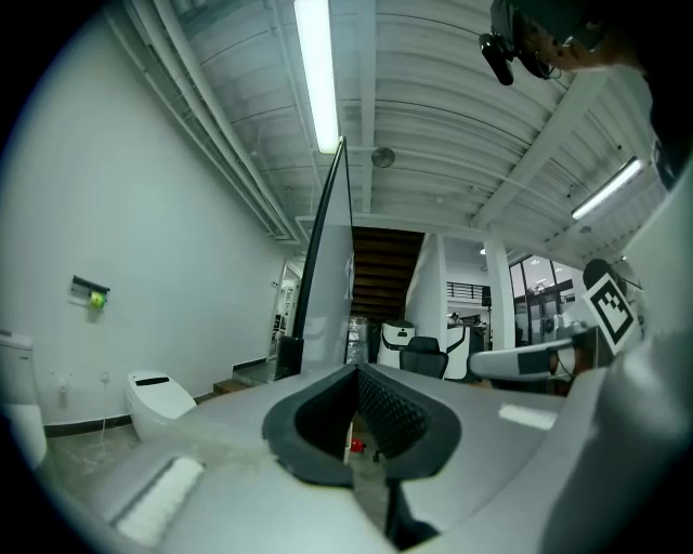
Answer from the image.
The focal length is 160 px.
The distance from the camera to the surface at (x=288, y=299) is 157.9 in.
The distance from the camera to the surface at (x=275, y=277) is 118.9 in.
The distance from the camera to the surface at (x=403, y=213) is 83.5 in.
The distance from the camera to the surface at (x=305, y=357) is 10.6 in.
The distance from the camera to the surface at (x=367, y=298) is 134.8 in.
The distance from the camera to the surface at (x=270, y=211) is 78.6 in.
